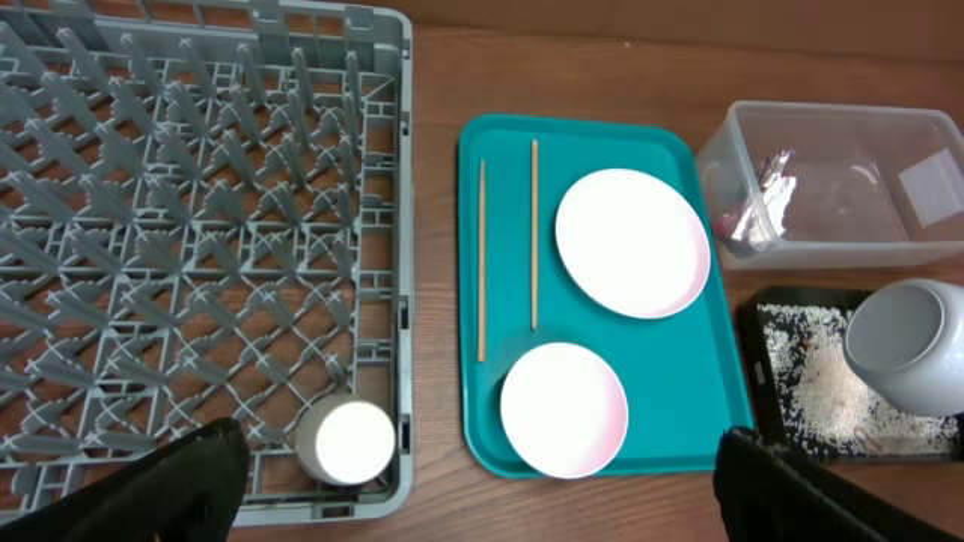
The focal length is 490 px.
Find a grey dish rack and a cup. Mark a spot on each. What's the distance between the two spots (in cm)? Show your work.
Grey dish rack: pixel (208, 301), depth ≈ 42.9 cm
Cup: pixel (906, 330), depth ≈ 40.2 cm
Difference in the image plane ≈ 59.4 cm
Depth difference = 42.9 - 40.2 = 2.7 cm
Total distance = √(difference in the image plane² + depth difference²) = √(59.4² + 2.7²) = 59.5 cm
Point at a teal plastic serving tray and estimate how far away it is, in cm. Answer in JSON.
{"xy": [671, 354], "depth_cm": 53.1}
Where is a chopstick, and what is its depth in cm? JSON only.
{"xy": [479, 210], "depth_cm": 55.2}
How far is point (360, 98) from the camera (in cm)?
56.5
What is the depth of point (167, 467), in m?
0.072
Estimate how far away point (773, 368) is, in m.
0.545
